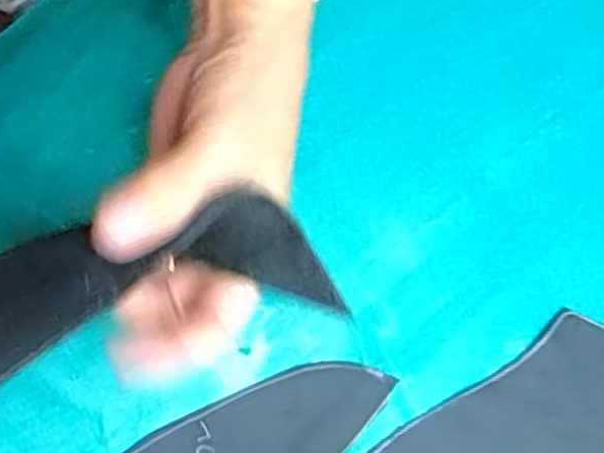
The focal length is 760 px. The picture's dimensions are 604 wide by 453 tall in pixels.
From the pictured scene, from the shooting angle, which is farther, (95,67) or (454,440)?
(95,67)

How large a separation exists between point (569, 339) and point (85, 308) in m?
0.243

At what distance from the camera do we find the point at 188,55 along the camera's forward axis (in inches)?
12.05

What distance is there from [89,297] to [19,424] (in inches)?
5.20

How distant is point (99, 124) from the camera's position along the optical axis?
1.277 ft

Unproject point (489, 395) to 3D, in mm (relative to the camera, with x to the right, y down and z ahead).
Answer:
(87, 80, 370)

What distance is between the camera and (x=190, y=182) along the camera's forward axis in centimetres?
24.7

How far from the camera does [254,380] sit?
14.30 inches

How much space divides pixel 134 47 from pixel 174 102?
12.2 centimetres

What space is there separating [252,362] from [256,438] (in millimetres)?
35

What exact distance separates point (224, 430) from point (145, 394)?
0.041 m

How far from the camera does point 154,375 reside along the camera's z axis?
35.2 cm

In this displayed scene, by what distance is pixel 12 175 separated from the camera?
0.378m

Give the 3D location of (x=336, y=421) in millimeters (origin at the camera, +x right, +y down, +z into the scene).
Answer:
(15, 91, 358)

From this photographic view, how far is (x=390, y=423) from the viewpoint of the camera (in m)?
0.363

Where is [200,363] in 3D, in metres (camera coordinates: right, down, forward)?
(-0.049, 0.065, 0.359)

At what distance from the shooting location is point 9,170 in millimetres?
381

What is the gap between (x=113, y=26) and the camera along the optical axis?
420mm

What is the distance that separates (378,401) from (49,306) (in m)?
0.176
